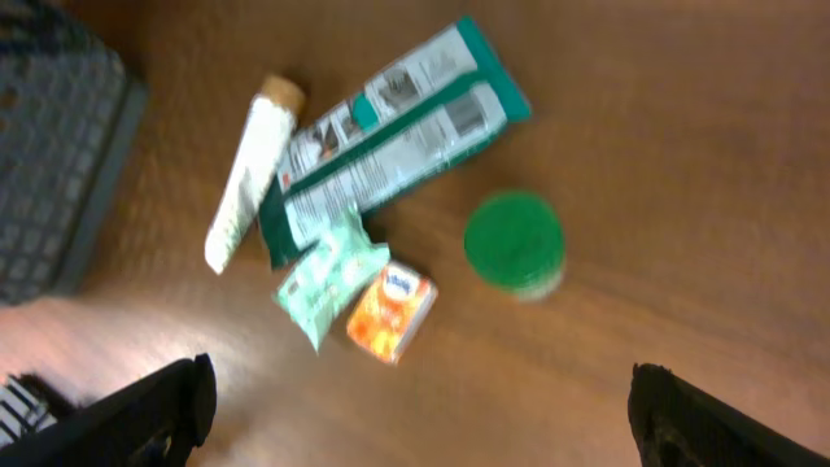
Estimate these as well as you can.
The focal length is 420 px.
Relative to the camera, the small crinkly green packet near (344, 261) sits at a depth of 15 inches.
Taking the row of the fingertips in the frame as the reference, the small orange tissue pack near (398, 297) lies above it.
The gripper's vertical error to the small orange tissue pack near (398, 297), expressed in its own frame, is 5 inches down.
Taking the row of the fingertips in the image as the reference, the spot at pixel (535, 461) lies below it.
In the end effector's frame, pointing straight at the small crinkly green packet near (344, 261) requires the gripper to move down.
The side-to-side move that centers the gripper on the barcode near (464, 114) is 2 inches to the right.
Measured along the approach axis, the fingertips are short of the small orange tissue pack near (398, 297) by 9 inches.
